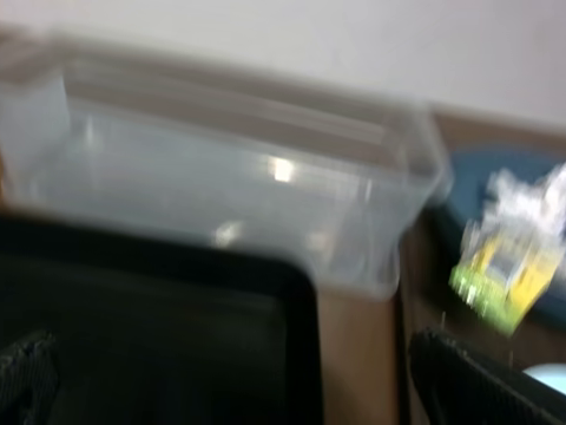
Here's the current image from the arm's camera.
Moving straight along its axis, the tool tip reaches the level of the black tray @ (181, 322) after 0.121 meters.
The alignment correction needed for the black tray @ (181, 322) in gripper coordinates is 0.033 meters to the left and 0.101 meters down.
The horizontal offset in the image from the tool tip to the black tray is 0.033 meters to the left.
